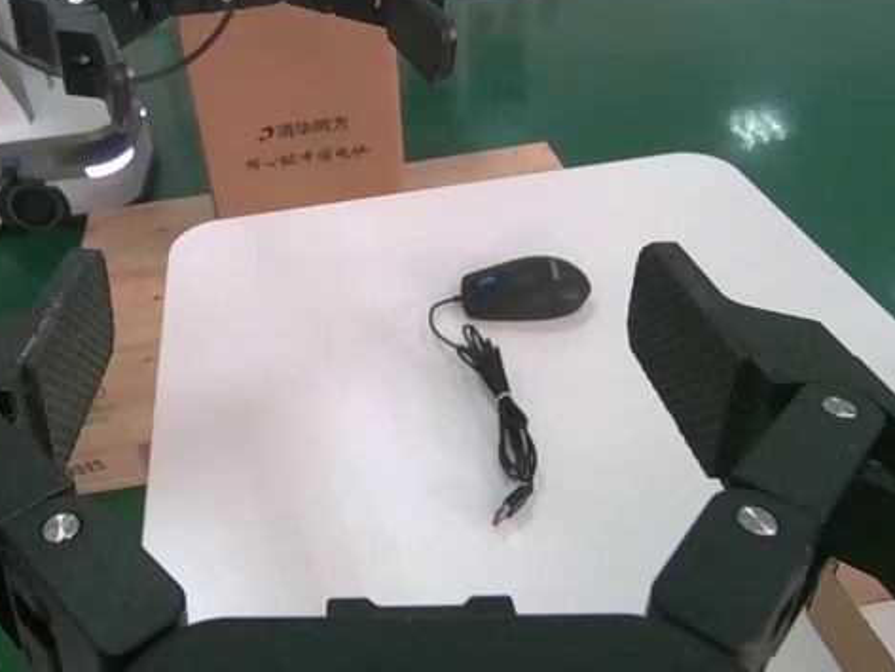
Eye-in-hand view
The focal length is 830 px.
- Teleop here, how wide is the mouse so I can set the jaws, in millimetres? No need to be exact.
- around 51 mm
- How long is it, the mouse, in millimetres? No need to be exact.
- around 104 mm
